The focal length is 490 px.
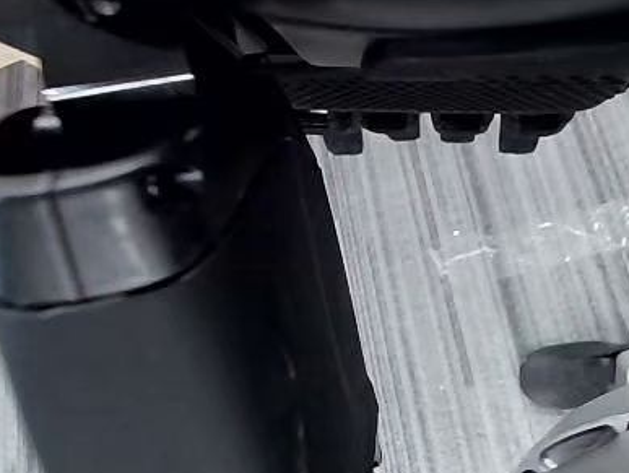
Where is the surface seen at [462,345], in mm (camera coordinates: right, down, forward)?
(181, 134, 582)

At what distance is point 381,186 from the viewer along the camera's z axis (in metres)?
0.671

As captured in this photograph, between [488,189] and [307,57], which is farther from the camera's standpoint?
[488,189]

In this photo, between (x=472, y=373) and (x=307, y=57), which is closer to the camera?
(x=307, y=57)

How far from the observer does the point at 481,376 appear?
56.6cm

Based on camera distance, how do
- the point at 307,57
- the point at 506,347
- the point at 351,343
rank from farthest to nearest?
the point at 506,347 > the point at 351,343 > the point at 307,57

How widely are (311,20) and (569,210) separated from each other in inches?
23.44

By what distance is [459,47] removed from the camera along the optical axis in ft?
0.193

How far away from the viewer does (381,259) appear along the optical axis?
25.56 inches

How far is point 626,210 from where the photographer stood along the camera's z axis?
535mm

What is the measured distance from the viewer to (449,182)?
2.070ft

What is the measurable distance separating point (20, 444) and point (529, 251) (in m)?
0.799

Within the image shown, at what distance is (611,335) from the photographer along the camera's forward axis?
1.696 ft

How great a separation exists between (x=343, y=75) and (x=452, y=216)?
57.8 cm

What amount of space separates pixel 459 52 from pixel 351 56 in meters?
0.014

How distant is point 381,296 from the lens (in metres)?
0.638

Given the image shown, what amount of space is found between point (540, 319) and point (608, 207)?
0.518 ft

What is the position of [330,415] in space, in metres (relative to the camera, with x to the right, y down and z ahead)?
(0.002, 0.023, 0.063)

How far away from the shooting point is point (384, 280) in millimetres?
641

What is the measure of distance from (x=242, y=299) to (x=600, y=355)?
0.560 meters

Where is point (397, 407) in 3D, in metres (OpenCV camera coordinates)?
(0.103, 0.211, 0.600)

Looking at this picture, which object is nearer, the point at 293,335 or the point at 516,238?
the point at 293,335

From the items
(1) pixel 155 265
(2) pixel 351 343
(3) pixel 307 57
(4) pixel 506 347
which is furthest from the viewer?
(4) pixel 506 347
